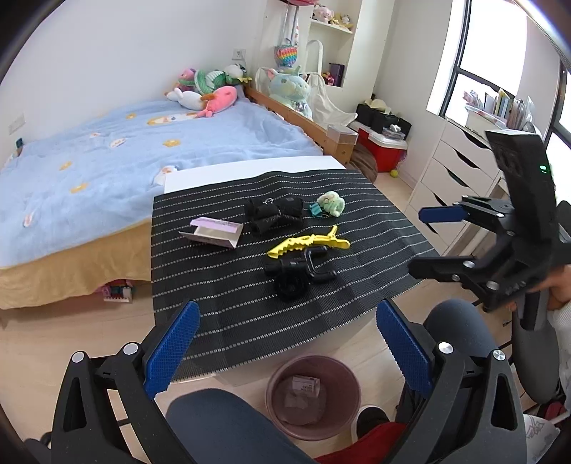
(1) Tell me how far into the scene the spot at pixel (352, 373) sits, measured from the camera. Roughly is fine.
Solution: Estimated at 16 inches.
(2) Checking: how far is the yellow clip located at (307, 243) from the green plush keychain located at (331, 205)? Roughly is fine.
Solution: Looks like 4 inches.
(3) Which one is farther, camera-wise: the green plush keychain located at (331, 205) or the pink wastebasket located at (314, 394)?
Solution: The pink wastebasket, I'd say.
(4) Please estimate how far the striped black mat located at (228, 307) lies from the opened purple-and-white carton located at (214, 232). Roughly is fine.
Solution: Estimated: 4 inches.
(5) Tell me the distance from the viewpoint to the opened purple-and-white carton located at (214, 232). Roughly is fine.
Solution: I'd say 11 inches.
